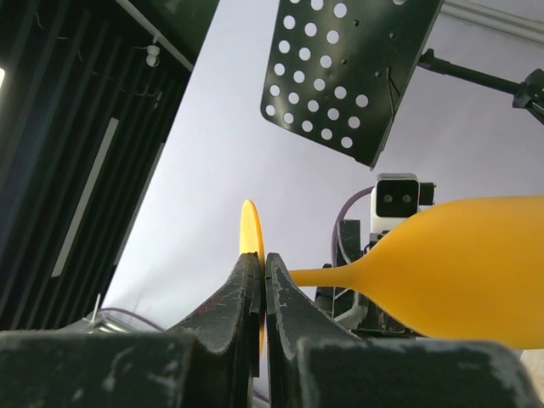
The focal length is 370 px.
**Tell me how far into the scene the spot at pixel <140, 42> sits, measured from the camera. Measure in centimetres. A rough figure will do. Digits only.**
230

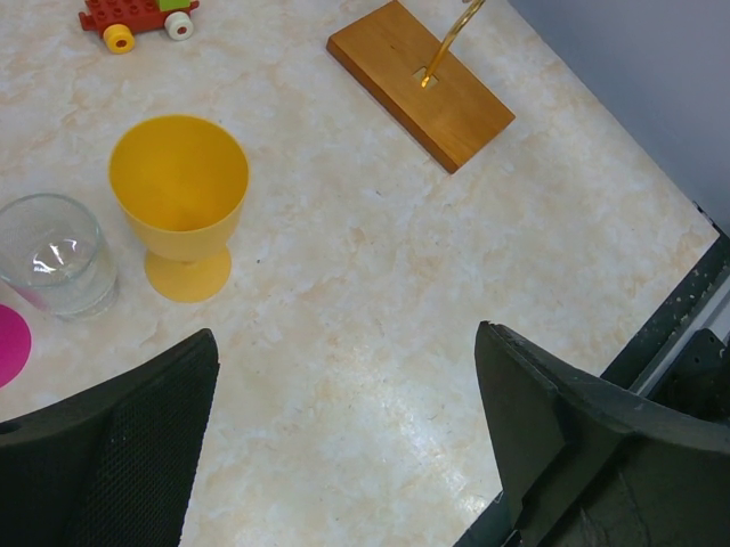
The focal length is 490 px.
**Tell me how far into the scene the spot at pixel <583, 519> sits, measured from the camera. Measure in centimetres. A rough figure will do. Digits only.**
8

